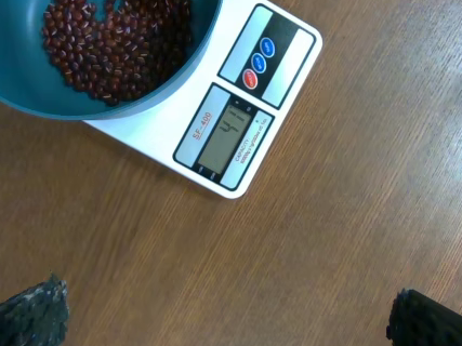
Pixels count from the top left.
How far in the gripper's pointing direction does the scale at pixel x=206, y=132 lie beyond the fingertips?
19.0 centimeters

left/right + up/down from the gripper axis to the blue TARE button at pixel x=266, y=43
2.5 centimeters to the right, 4.8 centimeters up

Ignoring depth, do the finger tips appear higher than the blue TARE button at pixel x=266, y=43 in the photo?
no

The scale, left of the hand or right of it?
left

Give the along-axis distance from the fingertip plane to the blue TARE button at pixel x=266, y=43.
22.5 centimeters

